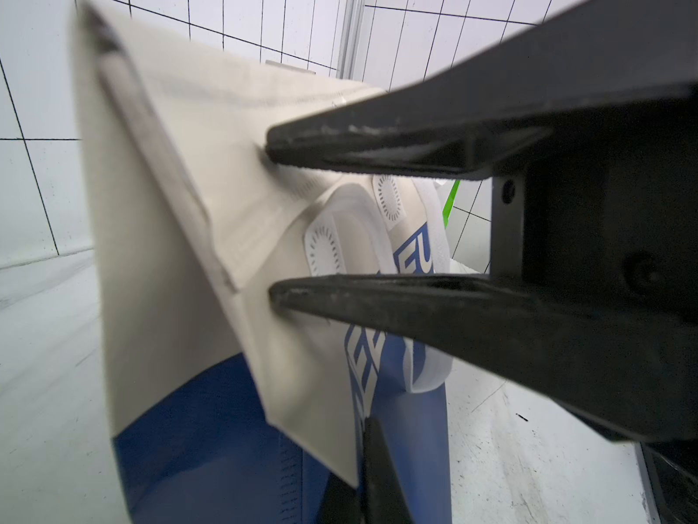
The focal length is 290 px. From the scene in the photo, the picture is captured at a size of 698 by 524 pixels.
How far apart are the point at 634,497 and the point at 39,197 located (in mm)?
759

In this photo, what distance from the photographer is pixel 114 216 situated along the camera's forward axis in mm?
60

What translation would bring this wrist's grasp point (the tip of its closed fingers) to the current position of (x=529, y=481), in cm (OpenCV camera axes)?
(16.6, 14.1, 17.6)

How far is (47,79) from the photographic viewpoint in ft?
1.20

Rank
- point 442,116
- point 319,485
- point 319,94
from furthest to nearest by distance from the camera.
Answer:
point 319,94 > point 319,485 > point 442,116

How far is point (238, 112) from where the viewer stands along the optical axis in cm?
7.5

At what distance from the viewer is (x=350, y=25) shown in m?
0.70

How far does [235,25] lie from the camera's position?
514mm

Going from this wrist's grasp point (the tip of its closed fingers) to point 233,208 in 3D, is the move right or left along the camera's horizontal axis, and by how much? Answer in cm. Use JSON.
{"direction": "left", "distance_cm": 2.7}

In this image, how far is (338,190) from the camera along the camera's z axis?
0.11 metres

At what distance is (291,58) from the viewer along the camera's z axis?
2.051 feet

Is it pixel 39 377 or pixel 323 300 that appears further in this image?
pixel 39 377

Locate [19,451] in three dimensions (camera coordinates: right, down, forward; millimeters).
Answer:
(-233, 125, 212)

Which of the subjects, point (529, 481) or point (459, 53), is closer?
point (529, 481)

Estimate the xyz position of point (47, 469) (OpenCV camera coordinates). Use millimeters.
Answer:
(-209, 134, 207)

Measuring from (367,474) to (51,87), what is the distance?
0.54 metres

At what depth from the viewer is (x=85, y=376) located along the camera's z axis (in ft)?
0.87

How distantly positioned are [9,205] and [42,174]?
0.05 metres

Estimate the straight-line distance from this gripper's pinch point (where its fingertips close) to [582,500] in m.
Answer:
0.32

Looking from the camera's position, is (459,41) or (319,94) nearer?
(319,94)

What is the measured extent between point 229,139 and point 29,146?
19.28 inches

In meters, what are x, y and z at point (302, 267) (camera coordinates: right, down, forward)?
(-0.014, 0.001, 0.092)

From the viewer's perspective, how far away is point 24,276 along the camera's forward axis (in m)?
0.35

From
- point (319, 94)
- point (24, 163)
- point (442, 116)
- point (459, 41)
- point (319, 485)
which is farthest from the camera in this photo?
point (459, 41)

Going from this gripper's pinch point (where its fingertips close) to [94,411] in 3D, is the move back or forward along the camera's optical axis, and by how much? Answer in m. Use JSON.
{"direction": "forward", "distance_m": 0.148}

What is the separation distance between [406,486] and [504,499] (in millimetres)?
199

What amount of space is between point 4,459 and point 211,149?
11.57 inches
